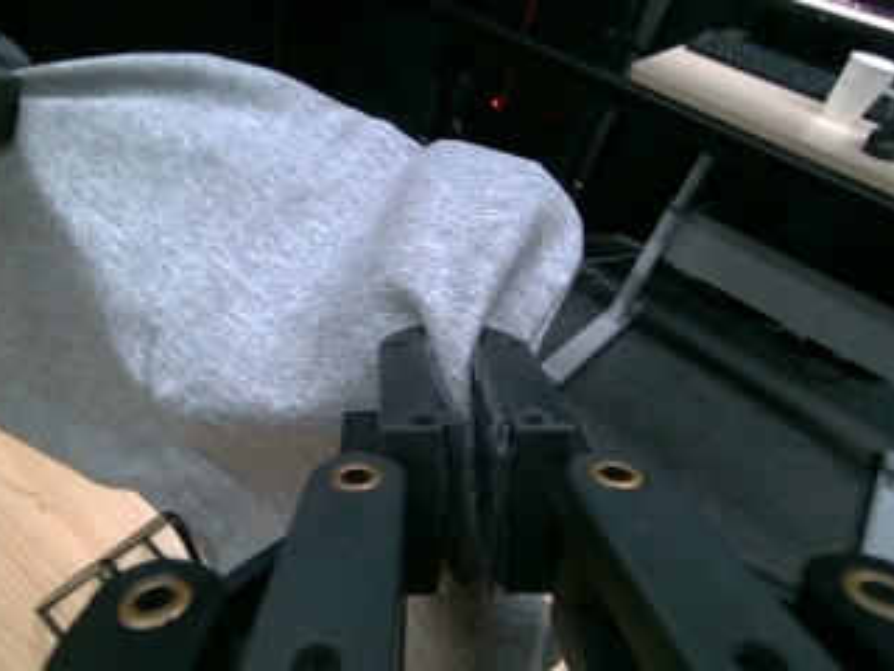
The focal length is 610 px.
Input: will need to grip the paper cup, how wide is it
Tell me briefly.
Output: About 2.6 in, judging by the image.
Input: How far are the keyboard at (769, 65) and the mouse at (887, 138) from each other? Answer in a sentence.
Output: I get 11.4 in.
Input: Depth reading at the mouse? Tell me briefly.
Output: Roughly 35.4 in from the viewpoint.
